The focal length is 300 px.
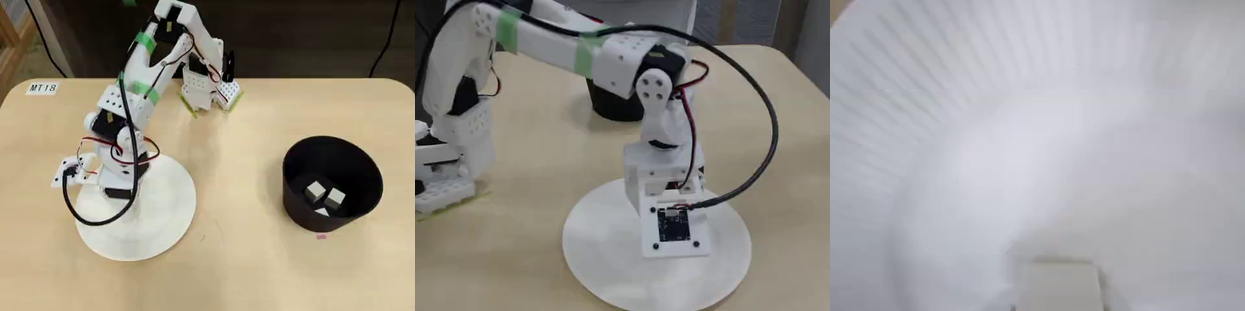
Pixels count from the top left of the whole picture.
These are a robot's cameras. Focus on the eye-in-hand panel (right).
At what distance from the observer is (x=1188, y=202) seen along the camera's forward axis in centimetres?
10.0

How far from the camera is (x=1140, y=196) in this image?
0.101m

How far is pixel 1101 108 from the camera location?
9.6 cm

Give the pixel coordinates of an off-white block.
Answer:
[1057, 296]

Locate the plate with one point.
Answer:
(1028,120)

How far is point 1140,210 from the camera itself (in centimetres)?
10.2

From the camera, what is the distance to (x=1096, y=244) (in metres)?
0.106
